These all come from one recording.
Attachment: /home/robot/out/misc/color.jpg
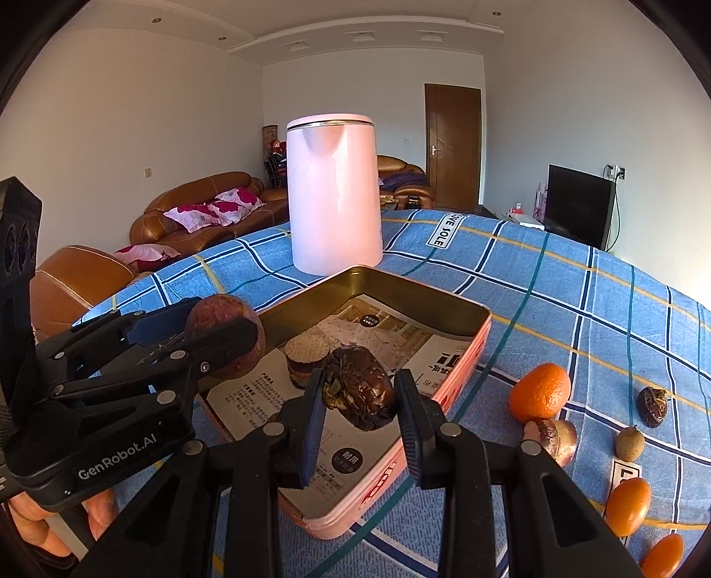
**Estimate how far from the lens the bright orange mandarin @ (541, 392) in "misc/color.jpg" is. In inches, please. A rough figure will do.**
5 in

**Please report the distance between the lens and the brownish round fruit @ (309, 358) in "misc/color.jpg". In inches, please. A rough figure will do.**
7 in

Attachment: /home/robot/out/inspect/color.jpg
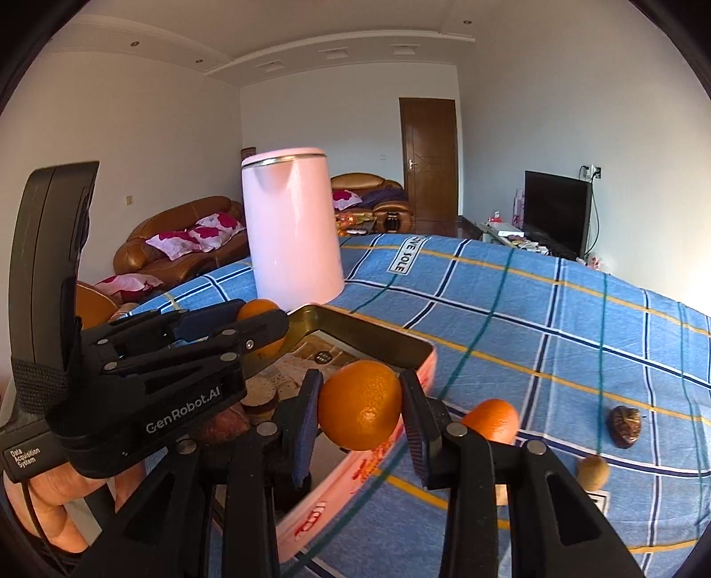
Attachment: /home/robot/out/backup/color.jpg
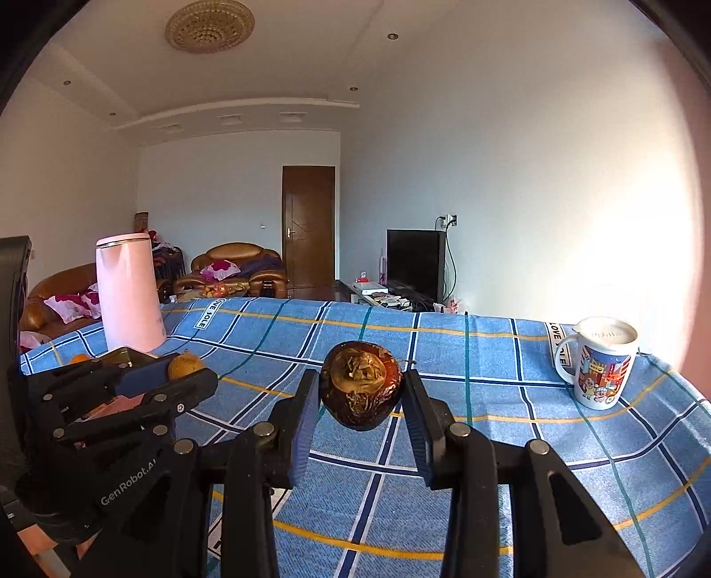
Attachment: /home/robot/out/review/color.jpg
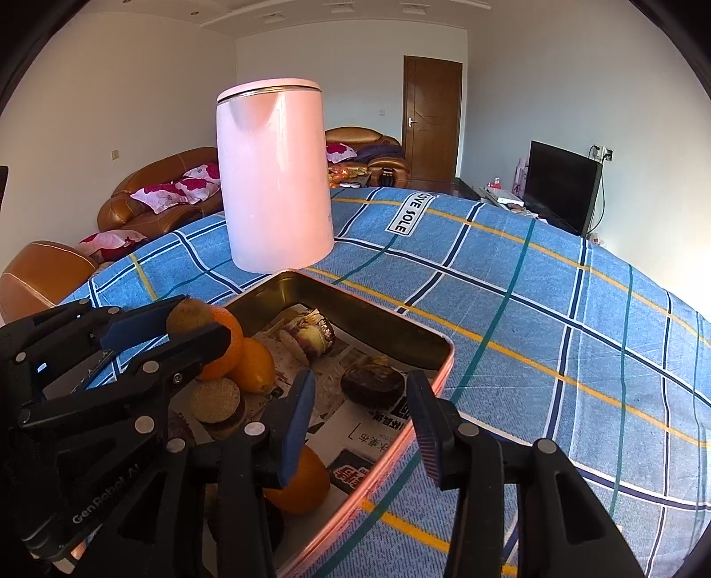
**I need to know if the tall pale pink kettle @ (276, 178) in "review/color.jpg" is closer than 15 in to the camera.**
yes

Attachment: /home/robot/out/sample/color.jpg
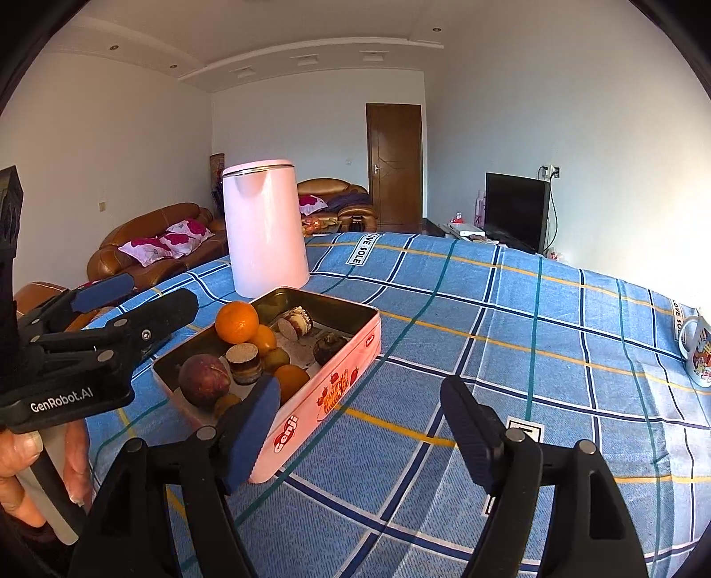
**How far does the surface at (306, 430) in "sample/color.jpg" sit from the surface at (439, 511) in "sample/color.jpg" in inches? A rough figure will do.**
5 in

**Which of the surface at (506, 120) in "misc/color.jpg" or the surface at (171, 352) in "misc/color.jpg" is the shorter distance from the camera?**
the surface at (171, 352) in "misc/color.jpg"

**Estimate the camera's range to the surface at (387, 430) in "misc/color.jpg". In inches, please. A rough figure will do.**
7 in

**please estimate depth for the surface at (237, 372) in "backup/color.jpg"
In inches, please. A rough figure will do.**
14 in

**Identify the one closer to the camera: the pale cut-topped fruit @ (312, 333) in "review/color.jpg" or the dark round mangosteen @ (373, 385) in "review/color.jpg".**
the dark round mangosteen

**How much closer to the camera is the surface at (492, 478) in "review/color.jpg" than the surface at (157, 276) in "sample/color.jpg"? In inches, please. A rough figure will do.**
60 in

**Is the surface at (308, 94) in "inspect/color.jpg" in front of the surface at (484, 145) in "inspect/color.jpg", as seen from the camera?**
no

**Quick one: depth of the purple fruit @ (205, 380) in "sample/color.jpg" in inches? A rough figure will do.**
8 in

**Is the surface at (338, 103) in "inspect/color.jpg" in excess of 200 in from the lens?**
no

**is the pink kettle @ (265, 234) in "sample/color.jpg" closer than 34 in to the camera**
yes

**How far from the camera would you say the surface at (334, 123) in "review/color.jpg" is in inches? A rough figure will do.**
132 in

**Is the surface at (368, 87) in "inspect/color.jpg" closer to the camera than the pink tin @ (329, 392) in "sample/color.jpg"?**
no

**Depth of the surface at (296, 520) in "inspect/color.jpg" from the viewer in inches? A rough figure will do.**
4 in

